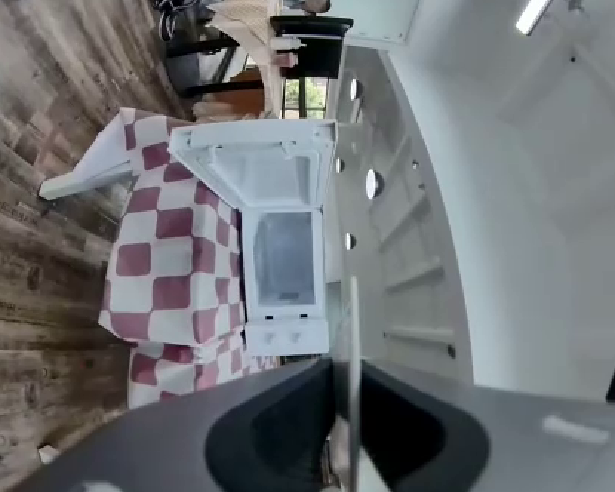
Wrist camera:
**How far is point (488, 360) from me, looking through this camera? Tell me briefly.**
Roughly 1.3 m from the viewpoint.

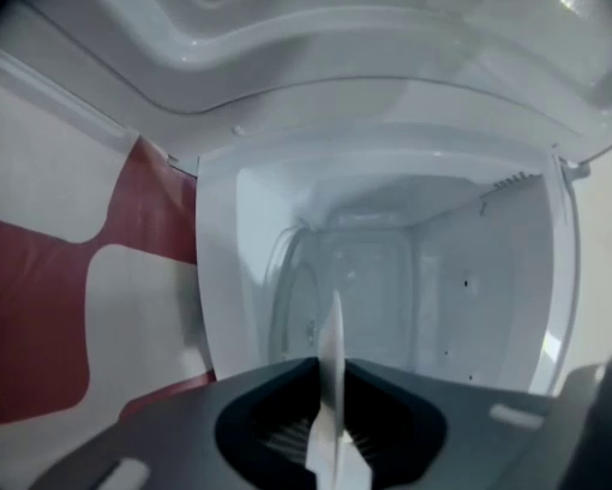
**How far is point (226, 350) from me, looking through this camera? Tell me briefly.**
Roughly 0.1 m from the viewpoint.

